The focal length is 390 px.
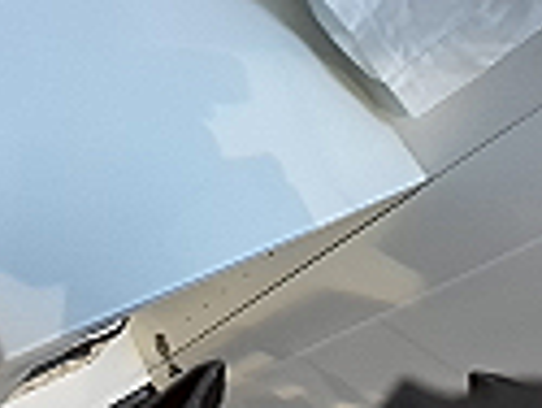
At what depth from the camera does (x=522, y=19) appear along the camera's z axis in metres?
0.31

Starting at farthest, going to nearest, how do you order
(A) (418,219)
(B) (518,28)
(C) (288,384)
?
1. (C) (288,384)
2. (A) (418,219)
3. (B) (518,28)

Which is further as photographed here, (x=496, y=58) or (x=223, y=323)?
(x=223, y=323)

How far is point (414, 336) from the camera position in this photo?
0.48m

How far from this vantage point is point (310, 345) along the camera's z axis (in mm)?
571

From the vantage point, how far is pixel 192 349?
0.73m

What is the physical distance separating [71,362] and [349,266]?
505 mm

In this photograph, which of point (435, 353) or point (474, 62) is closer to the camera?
point (474, 62)

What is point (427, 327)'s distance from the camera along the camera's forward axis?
1.522 ft

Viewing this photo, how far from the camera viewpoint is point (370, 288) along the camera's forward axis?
488 millimetres

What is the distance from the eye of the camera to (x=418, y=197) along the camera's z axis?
16.73 inches

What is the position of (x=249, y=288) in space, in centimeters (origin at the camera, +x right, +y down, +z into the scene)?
(-3.3, 13.2, 60.1)

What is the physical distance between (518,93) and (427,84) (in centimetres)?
8.4

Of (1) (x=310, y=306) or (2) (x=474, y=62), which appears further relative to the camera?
(1) (x=310, y=306)

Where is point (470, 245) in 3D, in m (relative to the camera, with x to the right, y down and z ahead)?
(0.212, 0.044, 0.410)

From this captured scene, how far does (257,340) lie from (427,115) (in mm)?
428

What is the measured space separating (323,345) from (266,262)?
0.14 m

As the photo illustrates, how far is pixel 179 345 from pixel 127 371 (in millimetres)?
157

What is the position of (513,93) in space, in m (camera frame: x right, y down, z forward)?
(0.222, -0.101, 0.355)

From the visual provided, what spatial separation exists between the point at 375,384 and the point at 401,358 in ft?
0.22

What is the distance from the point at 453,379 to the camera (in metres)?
0.47

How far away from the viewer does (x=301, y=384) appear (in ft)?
1.99

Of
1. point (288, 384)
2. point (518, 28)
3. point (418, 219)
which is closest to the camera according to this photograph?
point (518, 28)
